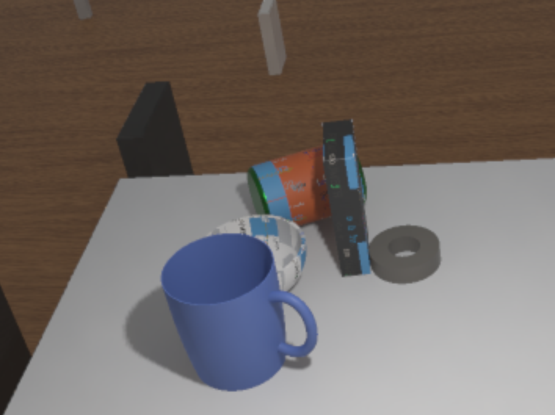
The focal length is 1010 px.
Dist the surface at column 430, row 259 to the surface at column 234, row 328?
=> 8.9 in
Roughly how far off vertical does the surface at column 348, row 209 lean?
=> 0 deg
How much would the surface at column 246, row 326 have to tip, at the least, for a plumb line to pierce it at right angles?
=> 89 deg
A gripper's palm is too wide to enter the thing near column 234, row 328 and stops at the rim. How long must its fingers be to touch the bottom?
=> 4.1 in
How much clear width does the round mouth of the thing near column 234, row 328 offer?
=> 3.7 in
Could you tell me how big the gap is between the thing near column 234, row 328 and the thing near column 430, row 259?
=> 4.6 in
